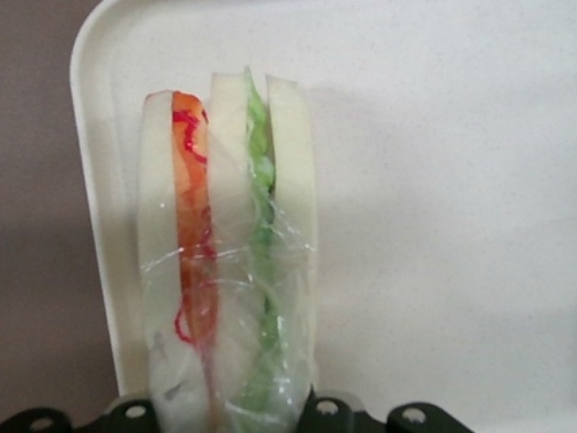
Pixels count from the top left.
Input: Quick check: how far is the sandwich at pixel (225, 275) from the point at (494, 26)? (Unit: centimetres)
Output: about 14.4 centimetres
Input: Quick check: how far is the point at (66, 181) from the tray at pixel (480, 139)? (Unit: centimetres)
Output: about 16.4 centimetres
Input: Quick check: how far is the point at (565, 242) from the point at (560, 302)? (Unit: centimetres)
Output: about 2.5 centimetres
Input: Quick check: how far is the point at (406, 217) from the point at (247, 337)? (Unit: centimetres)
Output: about 10.7 centimetres
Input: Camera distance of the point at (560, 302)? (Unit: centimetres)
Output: about 20.7 centimetres
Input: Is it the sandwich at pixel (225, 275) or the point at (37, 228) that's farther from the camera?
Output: the point at (37, 228)
